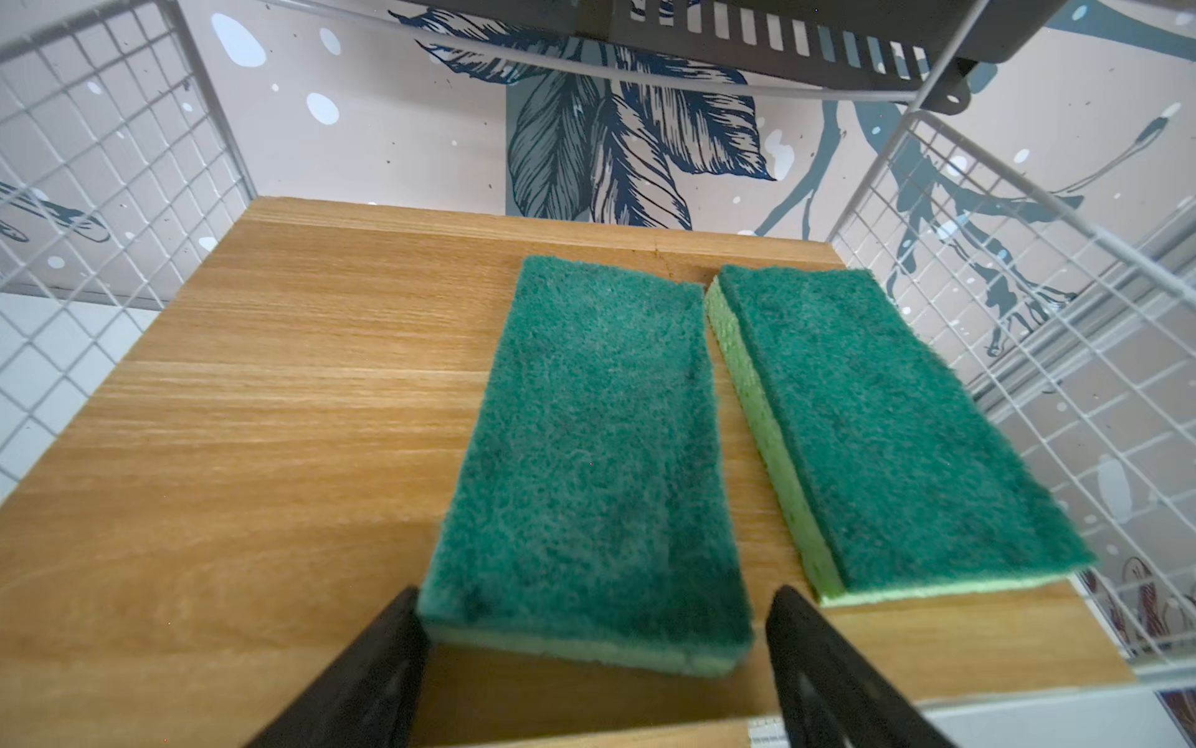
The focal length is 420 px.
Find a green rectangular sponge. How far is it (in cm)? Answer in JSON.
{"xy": [587, 556], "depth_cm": 9.3}
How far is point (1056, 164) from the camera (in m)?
0.380
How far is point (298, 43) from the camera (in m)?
0.321
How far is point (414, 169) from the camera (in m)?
0.388
